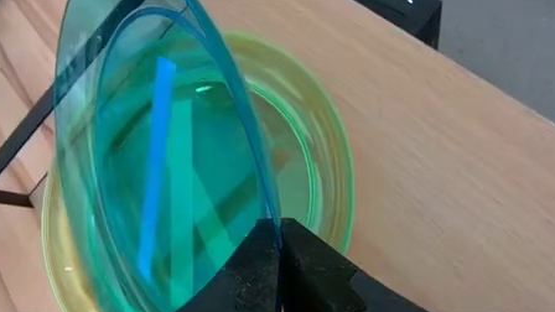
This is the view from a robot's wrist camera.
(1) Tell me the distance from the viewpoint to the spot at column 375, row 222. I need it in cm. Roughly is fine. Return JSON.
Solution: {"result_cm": 16}
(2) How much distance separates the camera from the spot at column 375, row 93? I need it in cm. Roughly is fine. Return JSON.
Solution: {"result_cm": 17}
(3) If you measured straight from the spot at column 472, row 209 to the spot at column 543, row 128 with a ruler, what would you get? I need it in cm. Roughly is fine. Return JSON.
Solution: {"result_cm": 4}
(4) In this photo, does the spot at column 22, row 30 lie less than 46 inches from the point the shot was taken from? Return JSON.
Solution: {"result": true}
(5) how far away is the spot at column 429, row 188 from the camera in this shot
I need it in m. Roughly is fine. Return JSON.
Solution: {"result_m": 0.16}
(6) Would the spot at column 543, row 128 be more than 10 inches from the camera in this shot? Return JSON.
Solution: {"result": false}
